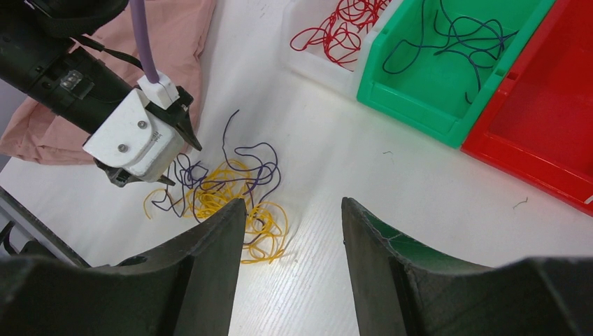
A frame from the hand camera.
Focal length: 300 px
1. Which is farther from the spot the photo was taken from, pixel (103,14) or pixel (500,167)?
Pixel (500,167) is deeper.
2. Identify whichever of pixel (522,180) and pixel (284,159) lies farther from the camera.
Pixel (284,159) sits farther back.
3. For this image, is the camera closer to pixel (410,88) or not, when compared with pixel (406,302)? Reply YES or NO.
NO
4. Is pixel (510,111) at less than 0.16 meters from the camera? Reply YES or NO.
NO
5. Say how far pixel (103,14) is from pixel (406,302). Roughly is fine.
I get 0.28 meters.
